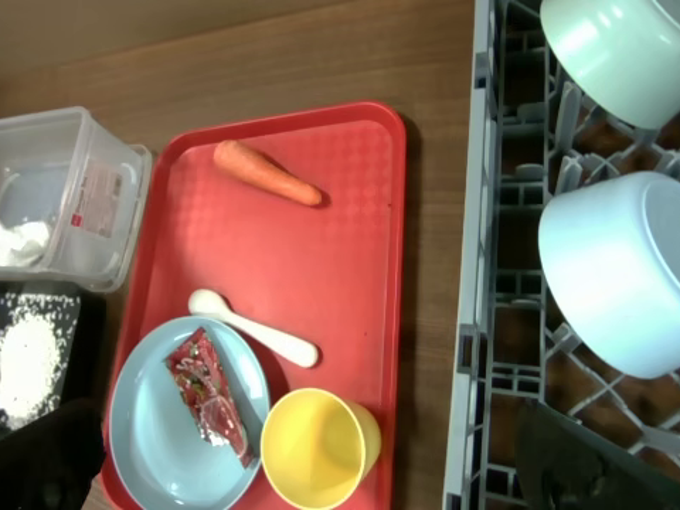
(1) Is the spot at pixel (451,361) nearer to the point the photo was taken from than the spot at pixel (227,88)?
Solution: yes
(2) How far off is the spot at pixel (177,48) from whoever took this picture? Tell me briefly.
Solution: 59.6 cm or so.
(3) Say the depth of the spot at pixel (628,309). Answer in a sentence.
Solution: It's roughly 23.7 cm from the lens.
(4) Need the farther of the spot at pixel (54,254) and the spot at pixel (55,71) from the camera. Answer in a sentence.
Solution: That would be the spot at pixel (55,71).
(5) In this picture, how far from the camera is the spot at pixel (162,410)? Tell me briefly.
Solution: Estimated at 44.7 cm.
